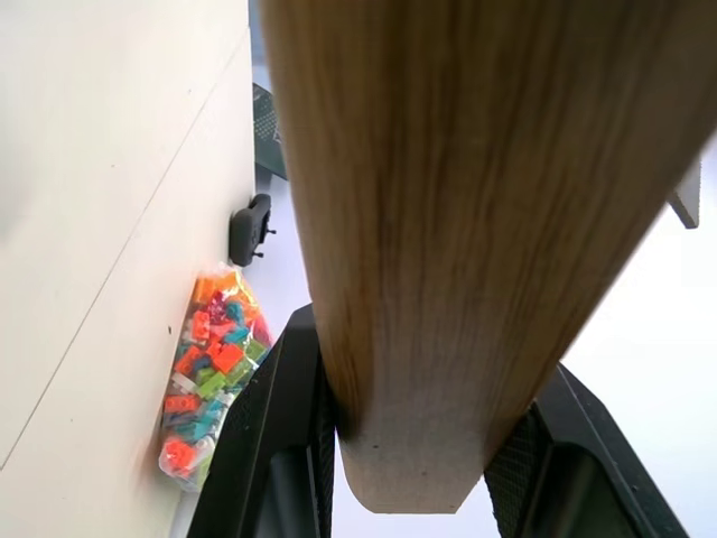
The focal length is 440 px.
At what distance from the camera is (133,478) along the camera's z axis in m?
0.381

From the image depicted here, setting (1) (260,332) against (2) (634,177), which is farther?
(1) (260,332)

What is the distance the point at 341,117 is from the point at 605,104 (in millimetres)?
22

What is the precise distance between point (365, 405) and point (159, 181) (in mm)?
362

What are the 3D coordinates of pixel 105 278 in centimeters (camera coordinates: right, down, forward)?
(-16.8, 0.7, 29.5)

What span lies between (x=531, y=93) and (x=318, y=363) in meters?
0.047

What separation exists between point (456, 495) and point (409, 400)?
1.64 inches

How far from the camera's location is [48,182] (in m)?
0.222

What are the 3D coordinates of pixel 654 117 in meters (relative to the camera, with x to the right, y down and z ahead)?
(0.026, -0.013, 0.037)

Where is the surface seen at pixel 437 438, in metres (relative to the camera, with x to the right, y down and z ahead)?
(0.013, 0.027, 0.069)

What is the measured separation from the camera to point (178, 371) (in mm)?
448

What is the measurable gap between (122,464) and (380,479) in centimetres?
35.4

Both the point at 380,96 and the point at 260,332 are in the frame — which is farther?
the point at 260,332

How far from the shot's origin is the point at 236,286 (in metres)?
0.517

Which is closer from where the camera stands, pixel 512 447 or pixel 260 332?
pixel 512 447

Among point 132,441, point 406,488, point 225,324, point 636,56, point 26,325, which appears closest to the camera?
point 636,56

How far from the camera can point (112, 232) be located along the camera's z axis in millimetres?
299

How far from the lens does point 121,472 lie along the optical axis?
35.5 centimetres

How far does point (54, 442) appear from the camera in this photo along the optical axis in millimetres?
253

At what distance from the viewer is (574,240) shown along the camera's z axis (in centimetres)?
4.6

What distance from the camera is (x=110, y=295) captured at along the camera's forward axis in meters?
0.305

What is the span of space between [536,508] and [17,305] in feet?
0.788

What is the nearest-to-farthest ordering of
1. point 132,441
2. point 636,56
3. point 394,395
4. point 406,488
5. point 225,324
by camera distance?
point 636,56
point 394,395
point 406,488
point 132,441
point 225,324
